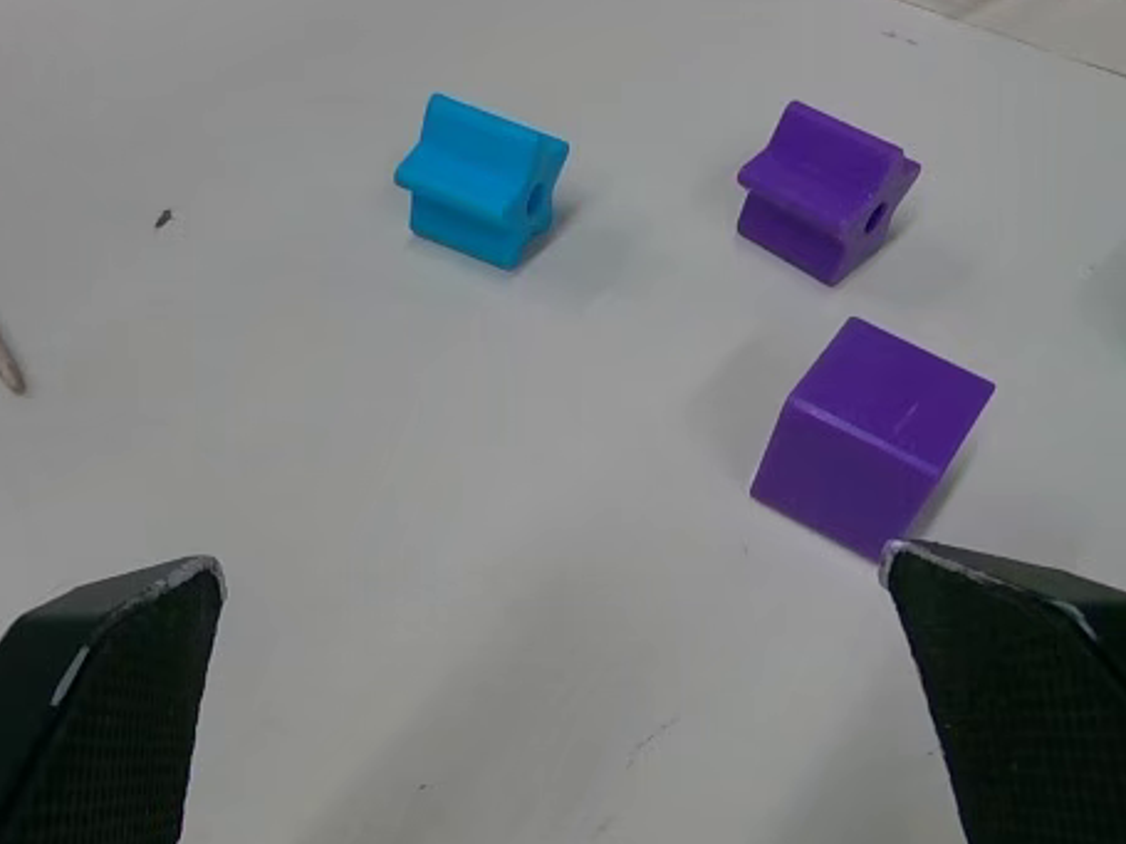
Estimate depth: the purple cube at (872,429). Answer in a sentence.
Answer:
Measured from the camera, the purple cube at (872,429) is 169 millimeters away.
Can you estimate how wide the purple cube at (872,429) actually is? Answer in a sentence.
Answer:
The true width of the purple cube at (872,429) is 29 millimeters.
